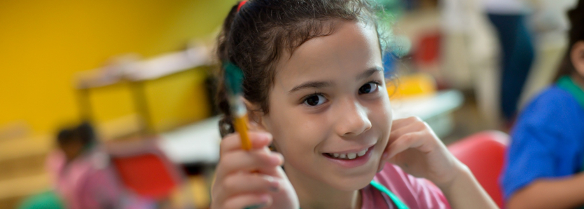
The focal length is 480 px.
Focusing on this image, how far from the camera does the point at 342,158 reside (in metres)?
0.55

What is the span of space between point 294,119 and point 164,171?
177 cm

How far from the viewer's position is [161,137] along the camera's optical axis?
2949 mm

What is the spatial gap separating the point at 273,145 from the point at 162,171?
5.70 feet

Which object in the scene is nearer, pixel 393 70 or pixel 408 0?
pixel 393 70

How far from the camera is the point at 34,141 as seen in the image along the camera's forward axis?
185 inches

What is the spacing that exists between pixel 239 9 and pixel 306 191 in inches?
9.6

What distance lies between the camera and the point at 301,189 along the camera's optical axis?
1.99ft

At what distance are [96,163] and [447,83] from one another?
3223 mm

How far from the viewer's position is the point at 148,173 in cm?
218

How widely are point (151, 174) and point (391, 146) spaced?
1793 millimetres

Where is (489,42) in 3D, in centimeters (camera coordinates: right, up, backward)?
(146, 46, -352)

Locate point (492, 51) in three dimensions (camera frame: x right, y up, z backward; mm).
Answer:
(1400, 369, -3322)

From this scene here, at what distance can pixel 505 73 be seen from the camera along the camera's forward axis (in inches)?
92.4

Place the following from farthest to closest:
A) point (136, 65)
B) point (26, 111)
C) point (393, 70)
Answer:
1. point (26, 111)
2. point (136, 65)
3. point (393, 70)

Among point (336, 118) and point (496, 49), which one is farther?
point (496, 49)

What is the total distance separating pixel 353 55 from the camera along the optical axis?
0.52m

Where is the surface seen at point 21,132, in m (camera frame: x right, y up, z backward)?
(-2.79, -0.29, -4.91)

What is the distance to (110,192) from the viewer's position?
7.48 feet

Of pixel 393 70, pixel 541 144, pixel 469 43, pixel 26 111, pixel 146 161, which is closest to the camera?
pixel 393 70

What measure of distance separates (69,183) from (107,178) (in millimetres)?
367

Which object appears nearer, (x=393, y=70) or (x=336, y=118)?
(x=336, y=118)

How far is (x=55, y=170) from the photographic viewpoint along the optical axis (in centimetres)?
280
